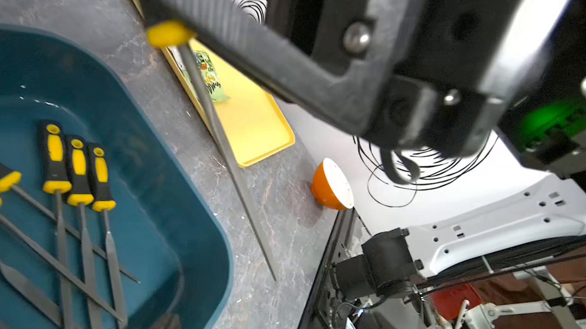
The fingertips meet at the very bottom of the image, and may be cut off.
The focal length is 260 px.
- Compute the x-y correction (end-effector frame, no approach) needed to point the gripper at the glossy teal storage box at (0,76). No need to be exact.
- left 8 in; up 2 in
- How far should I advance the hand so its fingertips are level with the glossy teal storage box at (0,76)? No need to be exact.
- 6 in
